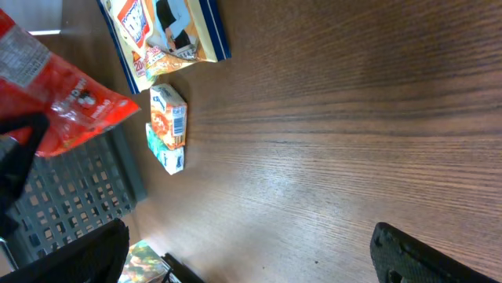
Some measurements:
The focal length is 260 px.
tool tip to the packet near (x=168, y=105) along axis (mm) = 226
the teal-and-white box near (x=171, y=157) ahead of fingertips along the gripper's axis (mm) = 251
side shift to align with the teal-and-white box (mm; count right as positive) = -113
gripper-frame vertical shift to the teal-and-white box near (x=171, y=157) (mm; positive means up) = -102
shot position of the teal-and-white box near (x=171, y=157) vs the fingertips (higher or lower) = higher
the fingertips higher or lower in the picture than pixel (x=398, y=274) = higher
